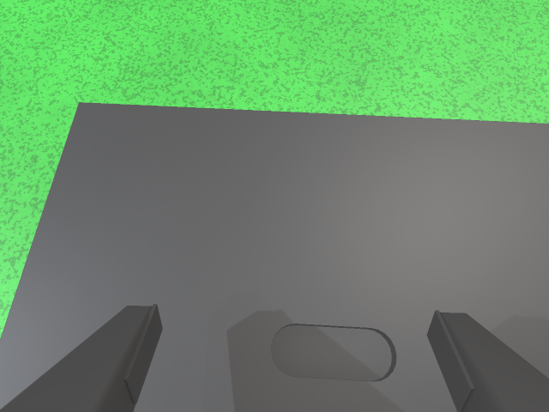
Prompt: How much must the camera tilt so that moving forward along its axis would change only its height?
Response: 23 deg

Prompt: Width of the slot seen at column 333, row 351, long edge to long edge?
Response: 1.5 cm

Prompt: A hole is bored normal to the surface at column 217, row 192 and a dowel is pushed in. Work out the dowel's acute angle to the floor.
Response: 90 deg

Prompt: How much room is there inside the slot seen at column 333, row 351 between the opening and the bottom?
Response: 0.5 cm

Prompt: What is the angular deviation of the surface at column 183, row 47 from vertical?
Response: 90 deg

